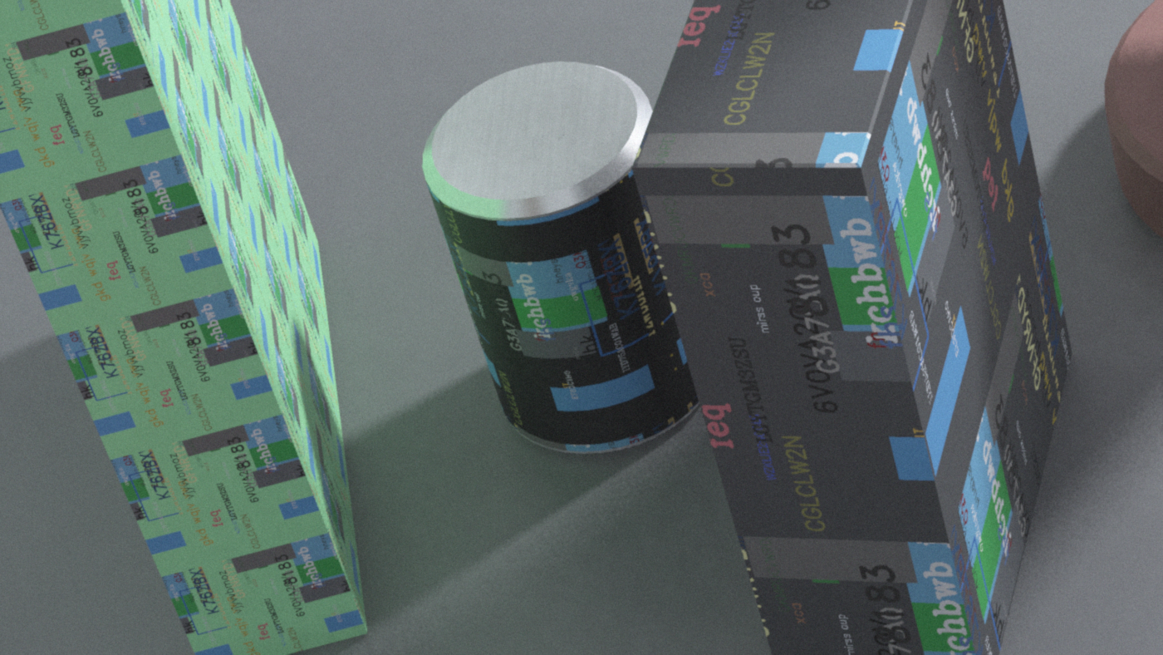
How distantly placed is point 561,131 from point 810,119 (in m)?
0.195

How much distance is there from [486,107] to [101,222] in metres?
0.166

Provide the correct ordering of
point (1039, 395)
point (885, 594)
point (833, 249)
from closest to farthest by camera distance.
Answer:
point (833, 249) < point (885, 594) < point (1039, 395)

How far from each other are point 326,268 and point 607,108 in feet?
0.608

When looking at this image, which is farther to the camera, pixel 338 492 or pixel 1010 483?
pixel 338 492

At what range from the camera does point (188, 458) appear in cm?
113.0

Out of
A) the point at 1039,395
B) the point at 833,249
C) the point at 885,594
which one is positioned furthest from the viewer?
the point at 1039,395

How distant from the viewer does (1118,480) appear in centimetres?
116.2

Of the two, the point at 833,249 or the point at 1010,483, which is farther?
the point at 1010,483

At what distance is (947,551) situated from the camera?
1.064 metres

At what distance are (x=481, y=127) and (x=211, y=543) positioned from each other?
155 mm

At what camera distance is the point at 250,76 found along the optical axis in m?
1.267

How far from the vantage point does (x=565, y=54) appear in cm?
138.5

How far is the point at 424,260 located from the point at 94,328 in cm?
24.1

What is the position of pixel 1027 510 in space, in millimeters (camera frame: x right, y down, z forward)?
(136, 56, 1151)

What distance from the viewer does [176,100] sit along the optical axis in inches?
42.38

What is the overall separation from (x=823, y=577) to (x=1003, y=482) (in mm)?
71

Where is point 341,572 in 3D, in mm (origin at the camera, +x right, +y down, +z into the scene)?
(-74, 76, 1168)

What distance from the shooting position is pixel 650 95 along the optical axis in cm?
135.6

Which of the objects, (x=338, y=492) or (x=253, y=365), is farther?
(x=338, y=492)

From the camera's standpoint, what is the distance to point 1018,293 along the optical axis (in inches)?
44.71

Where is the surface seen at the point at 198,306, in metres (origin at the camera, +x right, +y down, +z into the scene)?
(-0.111, -0.006, 1.093)

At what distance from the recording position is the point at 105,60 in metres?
1.033
